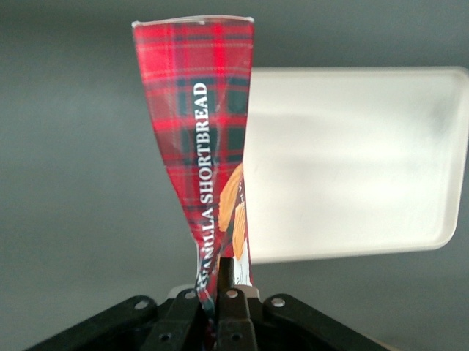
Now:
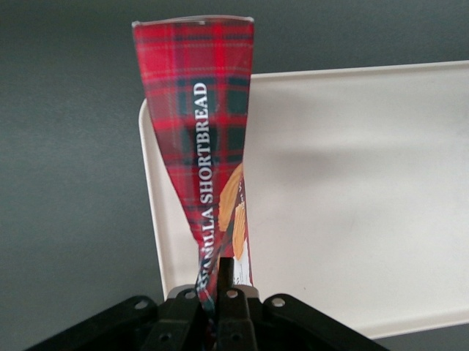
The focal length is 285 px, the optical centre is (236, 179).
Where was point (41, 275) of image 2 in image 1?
[129, 193]
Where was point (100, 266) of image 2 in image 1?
[166, 190]
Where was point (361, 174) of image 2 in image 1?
[340, 142]
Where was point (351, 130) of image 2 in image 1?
[335, 112]
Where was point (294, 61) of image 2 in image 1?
[300, 64]
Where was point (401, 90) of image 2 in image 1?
[370, 87]
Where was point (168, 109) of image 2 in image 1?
moved
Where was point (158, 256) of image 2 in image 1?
hidden
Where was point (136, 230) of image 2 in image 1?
hidden
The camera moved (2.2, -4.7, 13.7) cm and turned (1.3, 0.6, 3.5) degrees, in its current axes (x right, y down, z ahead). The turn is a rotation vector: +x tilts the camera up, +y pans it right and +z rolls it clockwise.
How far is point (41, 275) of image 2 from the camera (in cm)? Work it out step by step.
Match in image 1: (129, 193)
Lens distortion: small
Corrected for the turn = (129, 193) rotated by (-1.3, -0.6, -3.5) degrees = (127, 206)
Parallax in x = 127 - 41 = 86 px
Pixels from centre = 127 - 236 = -109 px
Depth = (focal length · move right - pixels from centre · move ahead) / parallax = (285 · 2.2 - (-109) · 13.7) / 86 = (627 - (-1493.3)) / 86 = 2120.3 / 86 = 24.7 cm
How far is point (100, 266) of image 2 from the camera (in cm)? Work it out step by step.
Match in image 1: (166, 190)
Lens distortion: small
Corrected for the turn = (166, 190) rotated by (-1.3, -0.6, -3.5) degrees = (164, 201)
Parallax in y = 201 - 266 = -65 px
Pixels from centre = 201 - 179 = 22 px
Depth = (focal length · move down - pixels from centre · move ahead) / parallax = (285 · (-4.7) - 22 · 13.7) / (-65) = (-1339.5 - 301.4) / (-65) = -1640.9 / (-65) = 25.2 cm
